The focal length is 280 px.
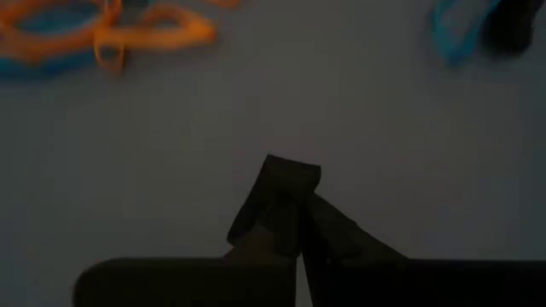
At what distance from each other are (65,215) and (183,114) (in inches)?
3.21

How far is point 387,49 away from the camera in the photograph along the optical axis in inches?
6.70

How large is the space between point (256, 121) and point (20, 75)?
139 millimetres

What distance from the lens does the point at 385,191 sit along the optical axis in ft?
0.502

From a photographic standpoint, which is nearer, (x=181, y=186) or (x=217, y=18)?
(x=181, y=186)

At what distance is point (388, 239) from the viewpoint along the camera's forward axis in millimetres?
148

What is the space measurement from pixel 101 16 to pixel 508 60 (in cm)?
24.5

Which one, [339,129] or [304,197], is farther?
[339,129]

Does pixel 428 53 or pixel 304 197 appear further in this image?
pixel 428 53

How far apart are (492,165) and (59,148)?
0.246 meters

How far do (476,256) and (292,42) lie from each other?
160 mm

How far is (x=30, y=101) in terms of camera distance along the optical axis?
156mm

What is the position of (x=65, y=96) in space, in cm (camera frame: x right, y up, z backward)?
(-12.1, 3.4, -15.7)

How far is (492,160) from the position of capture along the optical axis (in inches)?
6.25

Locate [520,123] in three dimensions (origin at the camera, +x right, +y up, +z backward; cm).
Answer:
(14.7, 2.0, -16.4)

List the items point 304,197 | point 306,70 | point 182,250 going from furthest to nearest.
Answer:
1. point 306,70
2. point 182,250
3. point 304,197

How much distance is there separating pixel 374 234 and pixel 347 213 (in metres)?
0.018

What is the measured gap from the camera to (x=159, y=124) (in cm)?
15.6

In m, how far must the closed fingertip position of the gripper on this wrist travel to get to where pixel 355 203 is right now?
0.054

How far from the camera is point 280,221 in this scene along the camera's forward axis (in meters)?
0.077

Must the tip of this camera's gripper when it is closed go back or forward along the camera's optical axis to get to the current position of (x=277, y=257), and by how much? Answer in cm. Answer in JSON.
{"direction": "back", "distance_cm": 5.1}

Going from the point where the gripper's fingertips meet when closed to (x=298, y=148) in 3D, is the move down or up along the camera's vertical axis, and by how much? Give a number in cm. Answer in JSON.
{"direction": "up", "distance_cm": 2.3}

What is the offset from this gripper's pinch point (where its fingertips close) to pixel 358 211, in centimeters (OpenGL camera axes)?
(3.6, -1.1, -4.1)

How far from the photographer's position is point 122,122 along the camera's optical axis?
0.510 ft

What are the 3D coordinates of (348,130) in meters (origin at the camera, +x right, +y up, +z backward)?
(0.042, 0.014, -0.159)

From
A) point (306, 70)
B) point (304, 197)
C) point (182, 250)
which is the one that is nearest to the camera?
point (304, 197)

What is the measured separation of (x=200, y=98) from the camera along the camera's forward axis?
6.29 inches
